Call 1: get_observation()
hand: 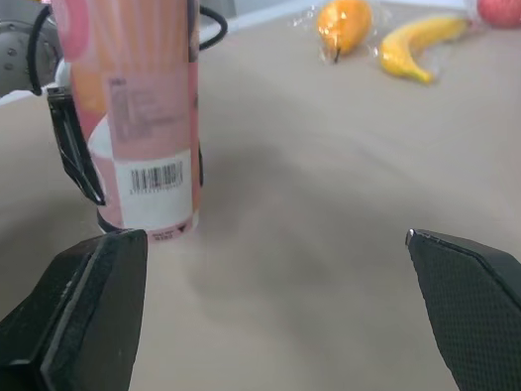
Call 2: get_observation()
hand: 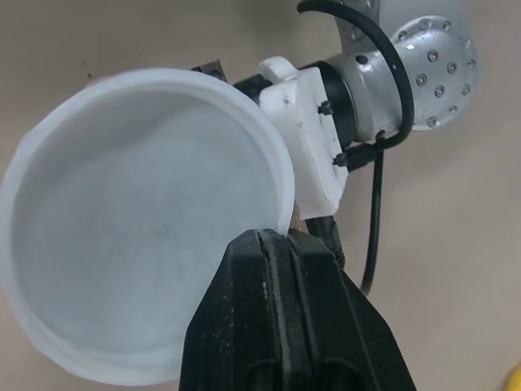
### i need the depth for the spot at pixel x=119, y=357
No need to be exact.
About 4 in

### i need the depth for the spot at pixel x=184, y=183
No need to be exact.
About 4 in

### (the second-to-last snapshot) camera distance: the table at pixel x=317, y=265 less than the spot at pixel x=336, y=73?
Yes

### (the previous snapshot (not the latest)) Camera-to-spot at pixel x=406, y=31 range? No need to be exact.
About 19 in

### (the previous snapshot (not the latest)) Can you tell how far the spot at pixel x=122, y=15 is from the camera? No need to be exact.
About 6 in

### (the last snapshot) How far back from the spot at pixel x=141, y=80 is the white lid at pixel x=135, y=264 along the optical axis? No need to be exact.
About 1 in

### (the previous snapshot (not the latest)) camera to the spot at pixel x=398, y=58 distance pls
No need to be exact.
About 18 in

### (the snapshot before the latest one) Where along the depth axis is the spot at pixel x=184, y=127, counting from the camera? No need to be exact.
About 7 in

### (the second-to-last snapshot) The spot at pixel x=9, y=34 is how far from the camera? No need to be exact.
About 10 in

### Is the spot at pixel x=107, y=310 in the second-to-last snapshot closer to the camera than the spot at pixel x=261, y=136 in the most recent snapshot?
Yes

